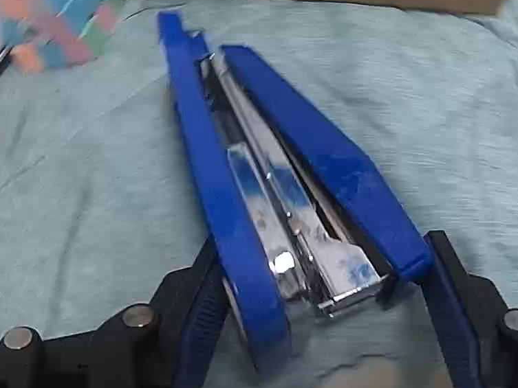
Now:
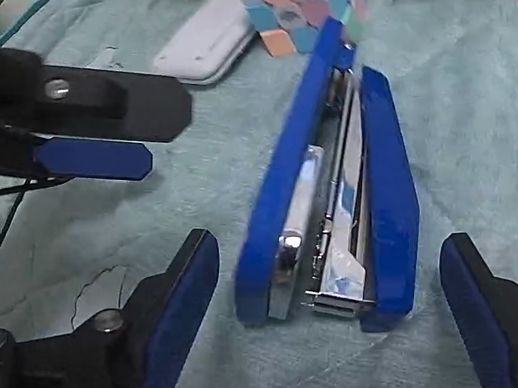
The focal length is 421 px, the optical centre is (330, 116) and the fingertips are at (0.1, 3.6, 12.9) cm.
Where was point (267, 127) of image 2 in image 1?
[8, 153]
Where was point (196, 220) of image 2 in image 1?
out of view
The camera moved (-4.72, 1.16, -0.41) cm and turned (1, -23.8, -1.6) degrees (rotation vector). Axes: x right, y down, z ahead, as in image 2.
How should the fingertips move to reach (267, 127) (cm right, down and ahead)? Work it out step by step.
Match in image 1: (8, 153)
Lens distortion: too large to triangulate
Depth ≈ 21.1 cm
Right of the camera = (x - centre x) × depth / focal length = (267 - 330) × 21.1 / 421 = -3.2 cm
Down from the camera = (y - centre y) × depth / focal length = (127 - 116) × 21.1 / 421 = 0.6 cm
Offset = (right, down, depth) - fingertips = (-3.2, 0.6, 21.1) - (0.1, 3.6, 12.9) = (-3.3, -3.0, 8.2) cm
Between the fingers? no
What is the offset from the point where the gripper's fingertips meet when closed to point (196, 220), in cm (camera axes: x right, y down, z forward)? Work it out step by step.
Match in image 1: out of view, so can't triangulate
Depth ≈ 18.3 cm
Right of the camera ≈ -6.2 cm
Down from the camera ≈ 4.8 cm
Offset = (right, down, depth) - fingertips = (-6.2, 4.8, 18.3) - (0.1, 3.6, 12.9) = (-6.3, 1.2, 5.4) cm
Between the fingers? no
